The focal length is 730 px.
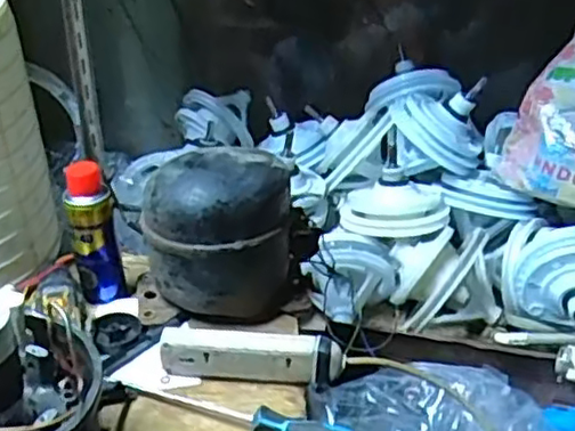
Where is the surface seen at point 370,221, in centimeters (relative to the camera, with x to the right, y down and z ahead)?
(10.8, 0.9, 99.0)

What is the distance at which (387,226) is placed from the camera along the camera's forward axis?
983 mm

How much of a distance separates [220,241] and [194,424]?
0.576 ft

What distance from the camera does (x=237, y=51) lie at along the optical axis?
1.452m

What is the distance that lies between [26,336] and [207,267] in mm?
195

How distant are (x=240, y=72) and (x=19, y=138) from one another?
73.1cm

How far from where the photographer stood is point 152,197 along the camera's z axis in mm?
730

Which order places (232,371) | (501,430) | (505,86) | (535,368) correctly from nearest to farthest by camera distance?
(232,371)
(501,430)
(535,368)
(505,86)

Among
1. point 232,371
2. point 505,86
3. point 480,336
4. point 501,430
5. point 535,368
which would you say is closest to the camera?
point 232,371

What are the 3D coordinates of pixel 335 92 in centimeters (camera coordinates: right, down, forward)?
(9.4, -24.4, 148.1)

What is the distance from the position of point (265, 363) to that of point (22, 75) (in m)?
0.404

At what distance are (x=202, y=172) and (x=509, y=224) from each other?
1.582ft

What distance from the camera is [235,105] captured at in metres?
1.203

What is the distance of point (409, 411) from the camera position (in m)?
0.806

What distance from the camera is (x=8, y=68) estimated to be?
742mm

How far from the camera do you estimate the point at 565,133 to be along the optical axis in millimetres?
917

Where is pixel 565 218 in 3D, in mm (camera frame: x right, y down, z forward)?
(374, 4, 1036)

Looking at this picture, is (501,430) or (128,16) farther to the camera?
(128,16)

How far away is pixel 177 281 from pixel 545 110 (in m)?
0.514

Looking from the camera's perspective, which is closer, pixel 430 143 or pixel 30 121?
pixel 30 121

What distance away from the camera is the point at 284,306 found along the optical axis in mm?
815

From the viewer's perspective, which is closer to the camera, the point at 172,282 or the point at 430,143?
the point at 172,282

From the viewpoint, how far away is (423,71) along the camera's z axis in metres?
1.085
